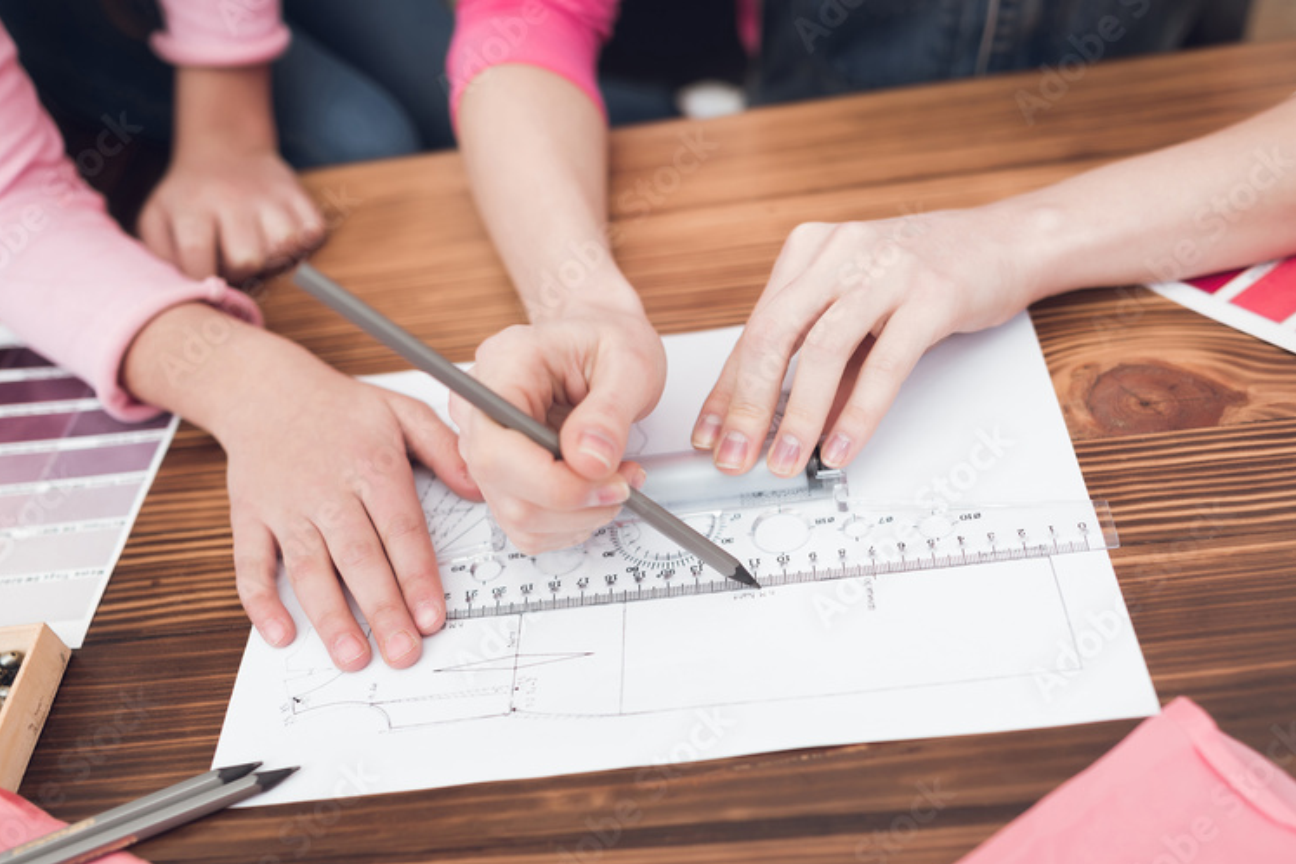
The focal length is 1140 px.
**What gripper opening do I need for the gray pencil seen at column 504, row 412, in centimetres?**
Width-wise, the gray pencil seen at column 504, row 412 comes in at 0.7 cm.

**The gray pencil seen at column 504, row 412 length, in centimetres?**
The length of the gray pencil seen at column 504, row 412 is about 17.0 cm.

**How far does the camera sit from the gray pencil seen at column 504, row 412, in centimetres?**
Measured from the camera, the gray pencil seen at column 504, row 412 is 36.5 cm away.

